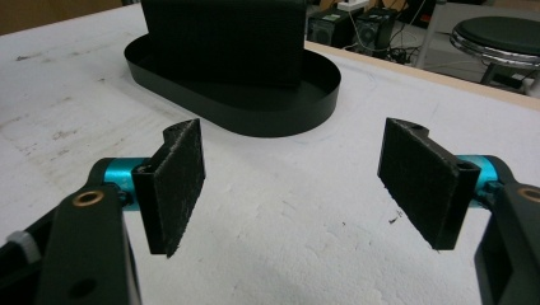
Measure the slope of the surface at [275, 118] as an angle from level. 88°
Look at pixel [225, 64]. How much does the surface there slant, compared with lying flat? 82°
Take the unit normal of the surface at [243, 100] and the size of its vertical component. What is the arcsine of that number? 88°
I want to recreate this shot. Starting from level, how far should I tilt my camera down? 41°
